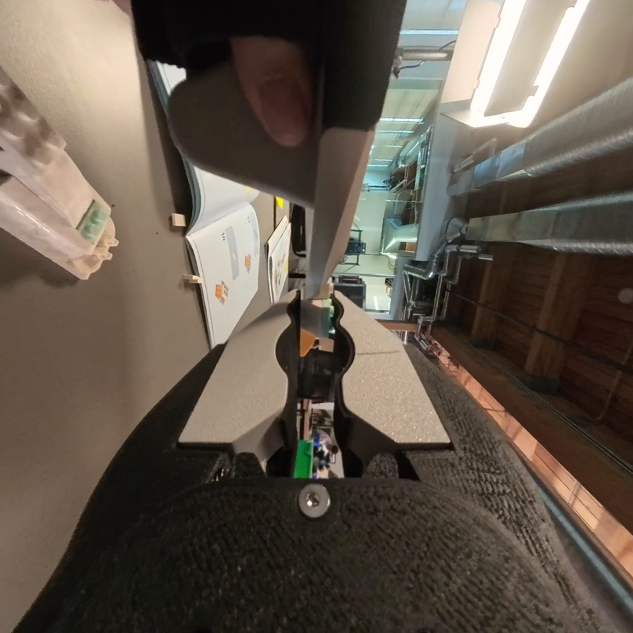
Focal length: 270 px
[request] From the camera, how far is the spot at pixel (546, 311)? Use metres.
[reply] 2.834m.
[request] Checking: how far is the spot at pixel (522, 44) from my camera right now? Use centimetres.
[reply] 41.7cm.
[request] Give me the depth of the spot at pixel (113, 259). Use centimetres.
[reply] 14.1cm.
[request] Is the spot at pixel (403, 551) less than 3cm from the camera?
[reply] No.
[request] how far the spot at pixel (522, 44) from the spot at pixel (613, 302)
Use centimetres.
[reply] 317.8cm.
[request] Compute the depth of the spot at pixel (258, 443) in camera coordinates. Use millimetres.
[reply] 68mm.
